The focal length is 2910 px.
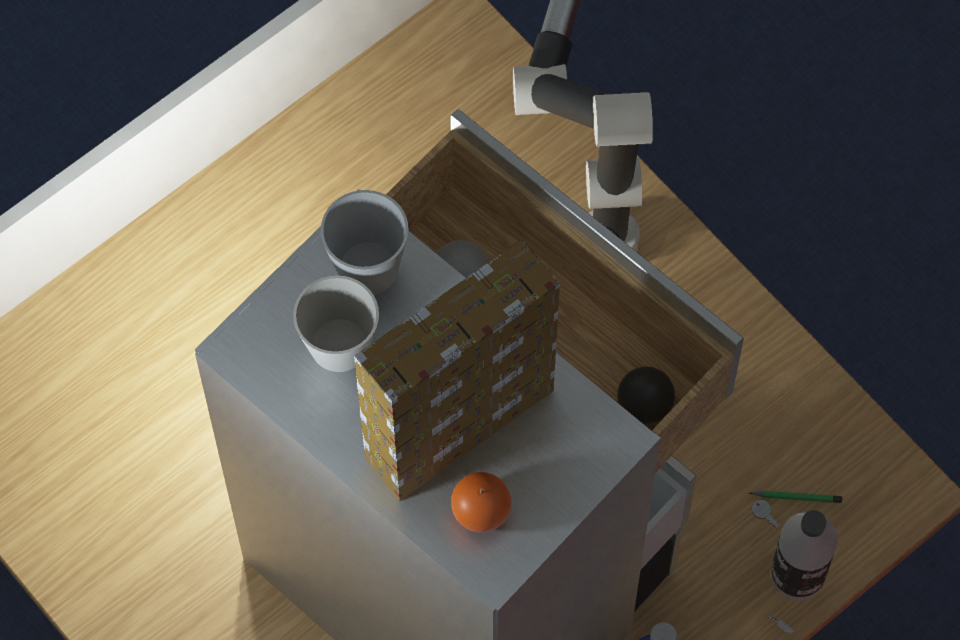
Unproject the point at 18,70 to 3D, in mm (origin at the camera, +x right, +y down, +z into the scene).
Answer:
(-760, -411, 4788)

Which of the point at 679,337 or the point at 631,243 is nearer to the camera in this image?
the point at 679,337

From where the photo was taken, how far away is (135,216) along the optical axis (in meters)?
3.886

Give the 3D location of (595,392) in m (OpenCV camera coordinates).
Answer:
(0.122, 0.076, 3.062)

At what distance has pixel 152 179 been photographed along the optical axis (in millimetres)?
3837

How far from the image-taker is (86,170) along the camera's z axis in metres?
3.690

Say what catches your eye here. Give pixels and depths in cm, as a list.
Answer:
- box (458, 369): 281.1 cm

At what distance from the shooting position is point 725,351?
3.123m

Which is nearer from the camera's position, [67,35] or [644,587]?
[644,587]

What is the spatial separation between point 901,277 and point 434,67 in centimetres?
102.3

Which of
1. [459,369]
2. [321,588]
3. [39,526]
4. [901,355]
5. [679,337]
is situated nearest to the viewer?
[459,369]

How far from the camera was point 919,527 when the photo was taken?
3.714 meters

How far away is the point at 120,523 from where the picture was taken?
371.8 cm

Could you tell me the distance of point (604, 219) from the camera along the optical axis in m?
3.758

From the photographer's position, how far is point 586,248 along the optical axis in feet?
10.431

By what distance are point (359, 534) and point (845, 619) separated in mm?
1457

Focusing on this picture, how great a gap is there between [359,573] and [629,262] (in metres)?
0.479

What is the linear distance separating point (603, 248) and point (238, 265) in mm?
832
